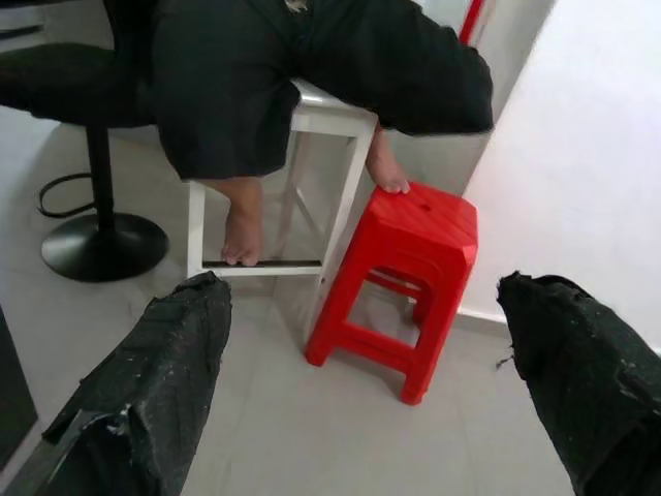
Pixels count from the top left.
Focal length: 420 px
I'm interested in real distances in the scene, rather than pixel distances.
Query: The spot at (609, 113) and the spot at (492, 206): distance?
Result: around 31.3 cm
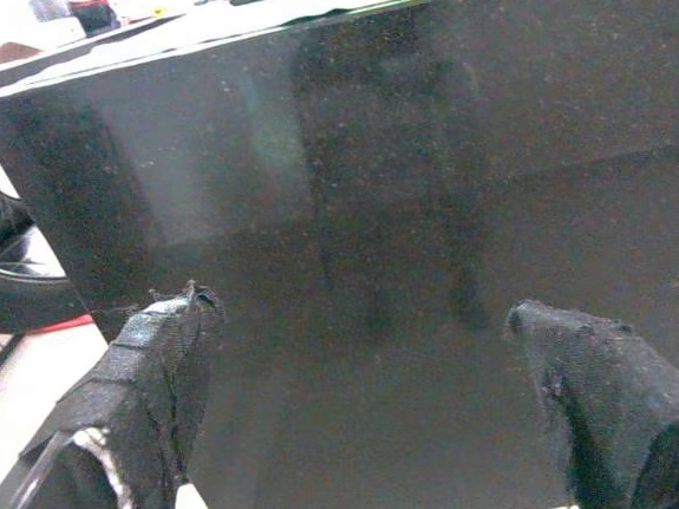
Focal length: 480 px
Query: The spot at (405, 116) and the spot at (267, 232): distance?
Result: around 17.0 cm
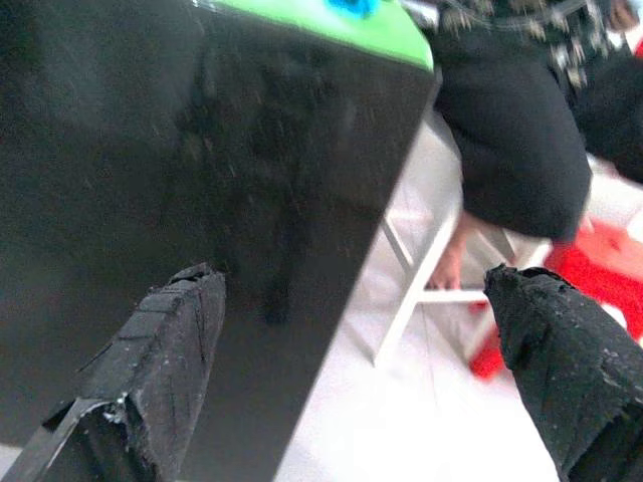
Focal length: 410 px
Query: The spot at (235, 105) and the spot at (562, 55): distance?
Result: around 70.5 cm
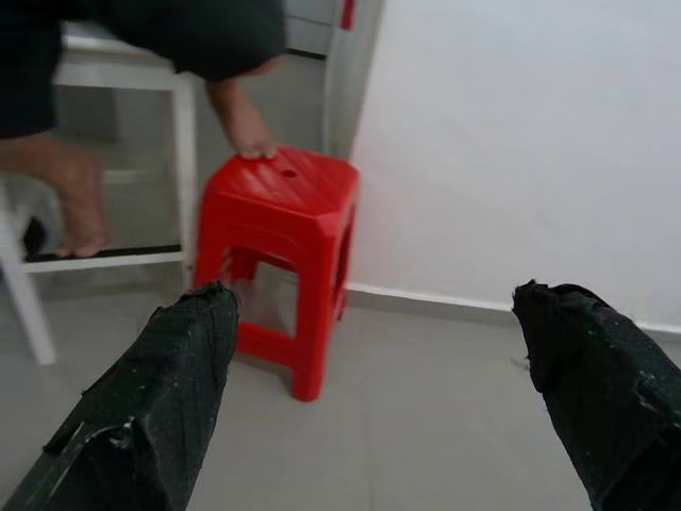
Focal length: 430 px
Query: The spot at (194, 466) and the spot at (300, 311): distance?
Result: around 73.9 cm
